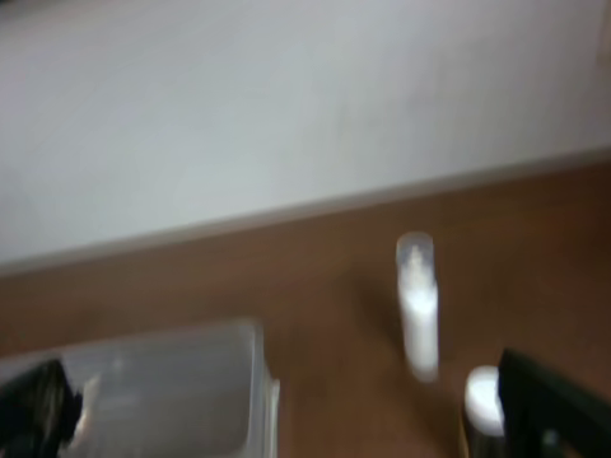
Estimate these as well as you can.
the bottle at (427, 345) approach depth from fingertips = 23.0 centimeters
lateral gap from the gripper to the bottle at (427, 345) = 14.7 centimeters right
